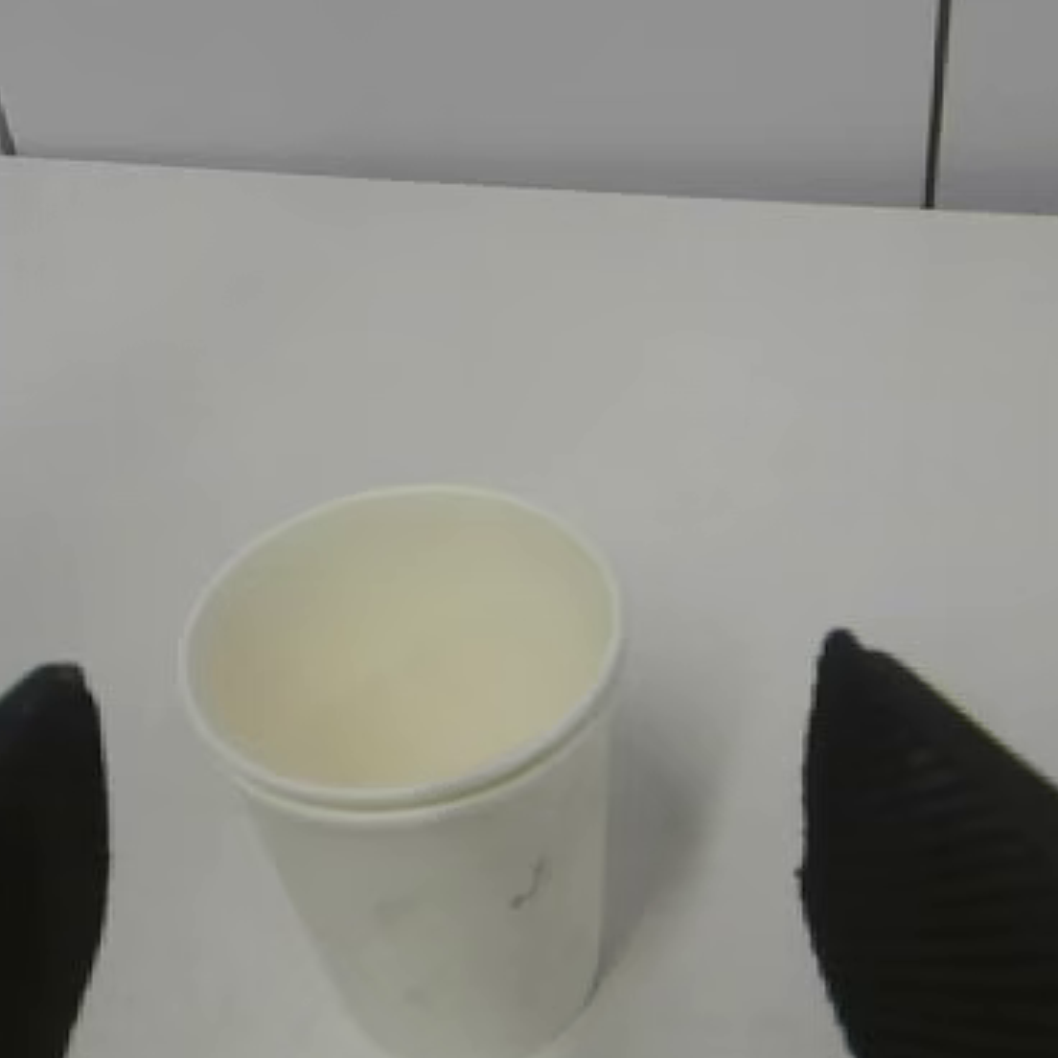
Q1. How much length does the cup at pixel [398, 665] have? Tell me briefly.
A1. Best guess, 10.4 centimetres.

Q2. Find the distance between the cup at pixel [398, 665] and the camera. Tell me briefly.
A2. Depth: 26.9 centimetres.

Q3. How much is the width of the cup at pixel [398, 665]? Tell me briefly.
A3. Roughly 6.4 centimetres.

